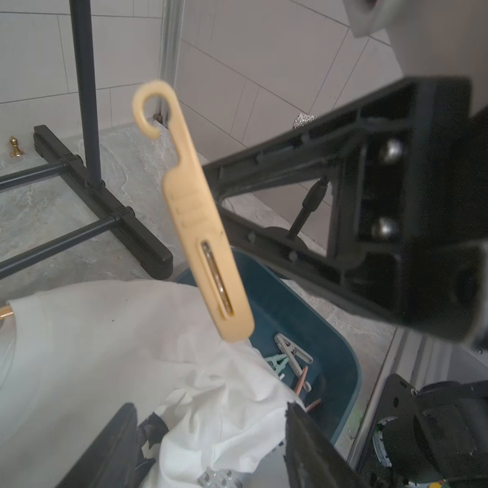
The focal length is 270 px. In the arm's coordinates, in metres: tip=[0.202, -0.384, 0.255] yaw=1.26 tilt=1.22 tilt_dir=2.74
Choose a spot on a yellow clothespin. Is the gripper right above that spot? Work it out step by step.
Yellow clothespin: pixel (201, 212)
Spot straight below the gripper: (166, 470)
Offset right in the image ~ -0.015 m (measured in the arm's xy plane; from this camera angle, the point appears right of the landing spot)
Offset up in the image ~ 0.038 m
Image right, in the arm's axes = (cos(yaw), sin(yaw)) = (cos(1.26), sin(1.26)) = (0.306, 0.952)
Image up, in the arm's axes = (-sin(yaw), cos(yaw)) = (-0.952, 0.306)
Move = offset right * image right + offset up * image up = -0.015 * (0.306, 0.952) + 0.038 * (-0.952, 0.306) = (-0.041, -0.003) m
New position = tip + move = (0.202, -0.384) + (-0.041, -0.003) = (0.161, -0.387) m
Distance to move = sqrt((-0.041)**2 + (-0.003)**2) = 0.041 m
Lined up (within 0.02 m)? 0.041 >= 0.02, so no
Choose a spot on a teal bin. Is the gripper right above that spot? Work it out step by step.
Teal bin: pixel (335, 337)
Spot straight below the gripper: (166, 470)
Offset right in the image ~ 0.209 m
Offset up in the image ~ 0.138 m
Image right, in the arm's axes = (cos(yaw), sin(yaw)) = (cos(1.26), sin(1.26)) = (0.306, 0.952)
Image up, in the arm's axes = (-sin(yaw), cos(yaw)) = (-0.952, 0.306)
Move = offset right * image right + offset up * image up = 0.209 * (0.306, 0.952) + 0.138 * (-0.952, 0.306) = (-0.067, 0.241) m
New position = tip + move = (0.202, -0.384) + (-0.067, 0.241) = (0.135, -0.143) m
Distance to move = sqrt((-0.067)**2 + 0.241**2) = 0.250 m
Lined up (within 0.02 m)? 0.250 >= 0.02, so no
